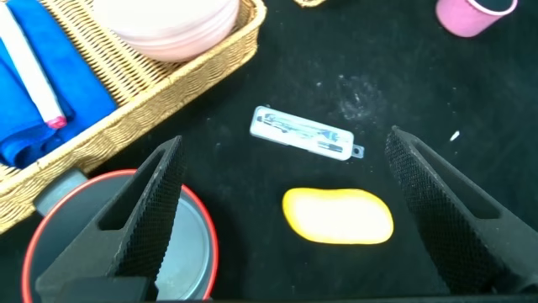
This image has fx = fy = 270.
Operator: What depth does the camera see the yellow mango-like fruit at? Use millimeters. Answer in a sentence.
Robot: The depth is 273 mm.
Operator: The yellow mango-like fruit length? Use millimeters. Answer in a sentence.
Robot: It comes to about 113 mm.
Operator: What would a ruler say the slim white case is, lengthwise? Use millimeters. Answer in a sentence.
Robot: It's 126 mm long.
Operator: How far should the jaws open to grab the yellow mango-like fruit? Use millimeters. Tell me briefly.
Robot: About 55 mm.
Operator: What is the depth value of the slim white case? Use millimeters. Tell me briefly.
Robot: Roughly 326 mm from the viewpoint.
